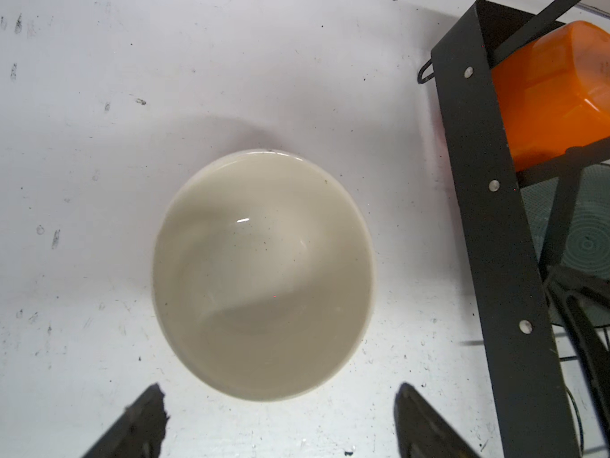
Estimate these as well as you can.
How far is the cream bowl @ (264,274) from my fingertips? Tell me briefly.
121 mm.
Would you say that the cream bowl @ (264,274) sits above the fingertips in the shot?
Yes.
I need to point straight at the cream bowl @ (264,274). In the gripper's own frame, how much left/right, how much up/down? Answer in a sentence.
Move 7 mm to the left and 37 mm down.
